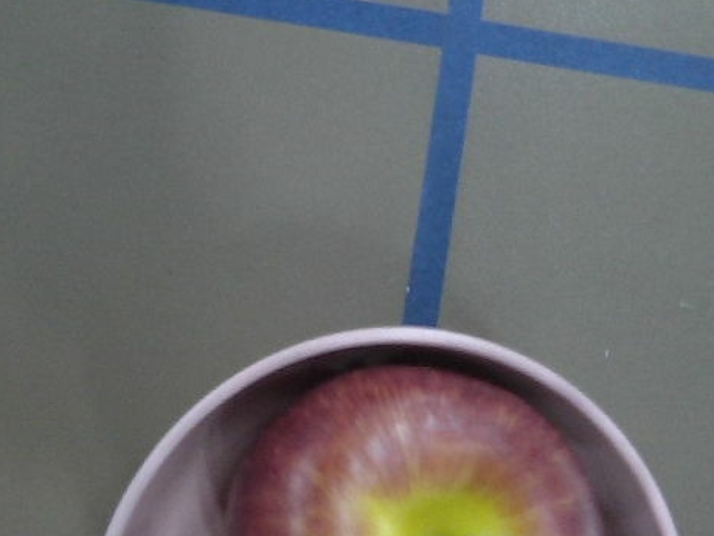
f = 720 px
Camera distance of the surface at column 674, row 230? Use cm. Leave out the unit.

20.7

Camera distance of the dark red apple at column 416, row 515? Use cm. Leave out the unit.

15.5

Camera distance of the surface at column 454, row 269? Use cm. Leave out the unit.

20.2

Camera distance of the surface at column 33, row 466? Use cm. Leave out the unit.

19.2

Camera distance of the surface at column 145, row 174? Use cm. Leave out the unit.

19.7

Camera distance of the surface at column 360, row 184? Use cm. Leave out the unit.

20.1

Range to the surface at column 179, row 303? Use cm. Leave out the unit.

19.6

Distance of the surface at column 255, row 125 from the lens? Use cm. Leave out the unit.

20.0

